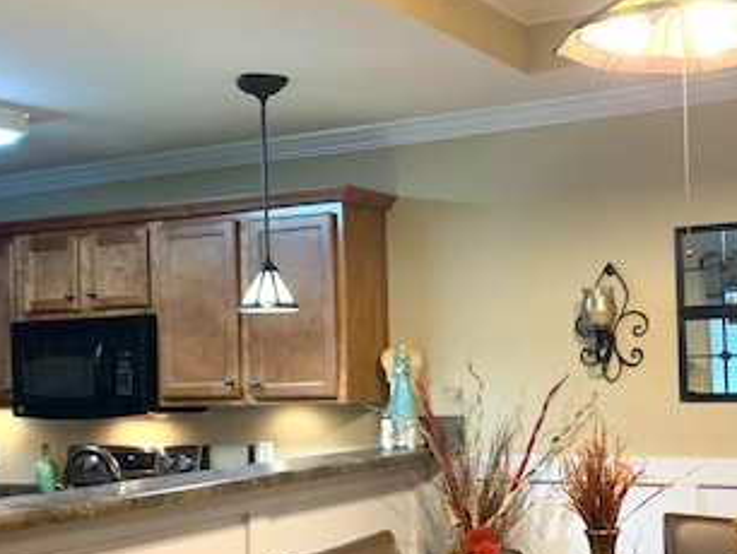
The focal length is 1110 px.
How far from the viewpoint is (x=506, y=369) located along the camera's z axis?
4.17 metres

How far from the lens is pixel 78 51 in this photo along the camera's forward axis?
344 centimetres

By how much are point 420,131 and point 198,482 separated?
1856 mm

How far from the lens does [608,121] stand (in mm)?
3996

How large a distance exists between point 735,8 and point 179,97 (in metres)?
2.27

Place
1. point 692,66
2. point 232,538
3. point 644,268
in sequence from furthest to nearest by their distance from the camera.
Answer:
point 644,268, point 232,538, point 692,66

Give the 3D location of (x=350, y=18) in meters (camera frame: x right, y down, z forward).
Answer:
(-0.04, -0.72, 3.16)

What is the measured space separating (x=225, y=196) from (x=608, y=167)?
1.76 metres

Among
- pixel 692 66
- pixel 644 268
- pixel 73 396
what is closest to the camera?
pixel 692 66

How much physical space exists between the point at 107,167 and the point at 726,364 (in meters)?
2.97

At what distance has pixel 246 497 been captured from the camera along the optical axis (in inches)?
130

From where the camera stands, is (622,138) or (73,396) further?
(73,396)

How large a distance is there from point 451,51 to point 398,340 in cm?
138

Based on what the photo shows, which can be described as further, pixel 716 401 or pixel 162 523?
pixel 716 401

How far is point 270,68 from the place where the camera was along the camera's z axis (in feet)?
11.9

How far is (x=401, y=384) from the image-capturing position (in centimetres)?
427

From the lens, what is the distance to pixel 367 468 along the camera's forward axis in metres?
3.80

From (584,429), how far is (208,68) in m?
1.80

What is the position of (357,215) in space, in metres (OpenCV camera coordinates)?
(-0.04, -0.24, 4.35)

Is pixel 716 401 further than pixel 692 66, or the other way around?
pixel 716 401

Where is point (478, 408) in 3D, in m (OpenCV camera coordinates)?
(0.42, 0.51, 4.23)

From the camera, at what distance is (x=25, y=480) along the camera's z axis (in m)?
5.52

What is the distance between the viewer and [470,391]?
426 cm
